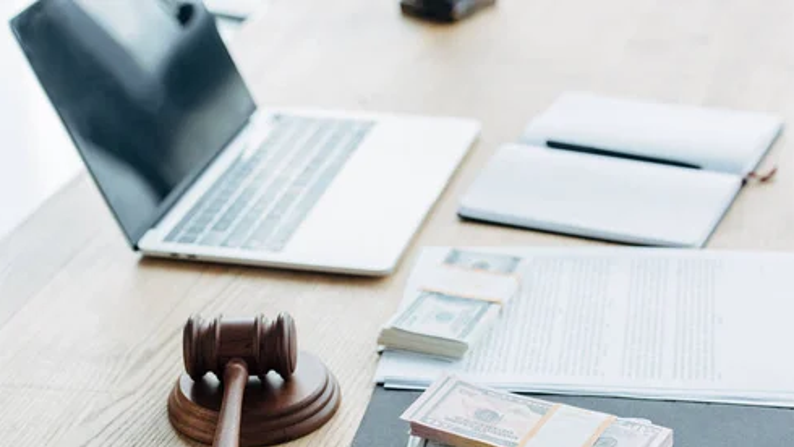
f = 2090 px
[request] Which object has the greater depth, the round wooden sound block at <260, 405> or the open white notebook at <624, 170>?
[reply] The open white notebook is the more distant one.
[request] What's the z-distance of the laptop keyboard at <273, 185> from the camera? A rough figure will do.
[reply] It's about 161 centimetres away.
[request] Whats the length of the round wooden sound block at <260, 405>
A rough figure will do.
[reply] It measures roughly 11 centimetres.
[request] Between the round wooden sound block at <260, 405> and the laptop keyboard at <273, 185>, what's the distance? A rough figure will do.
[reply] About 34 centimetres.
